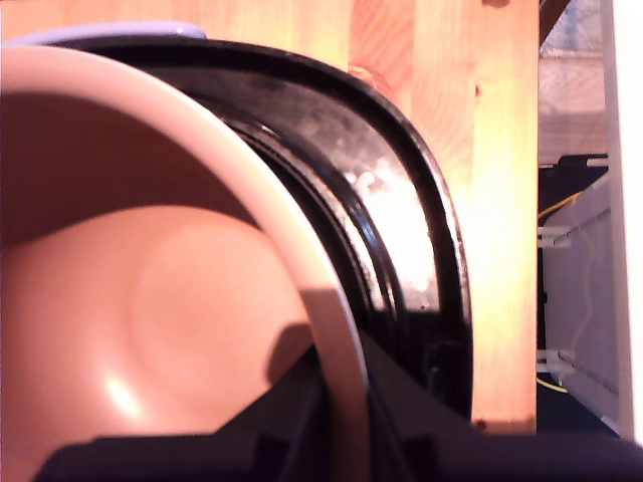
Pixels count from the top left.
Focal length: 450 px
Q1. Could you estimate how far pixel x=465, y=465 is from the camera?
A1. It's 53 mm away.

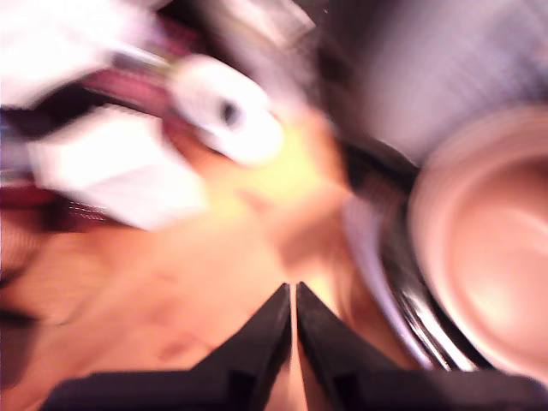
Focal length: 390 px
Q2. Could you estimate how far pixel x=358, y=346 is from the camera?
A2. It's 88 mm away.

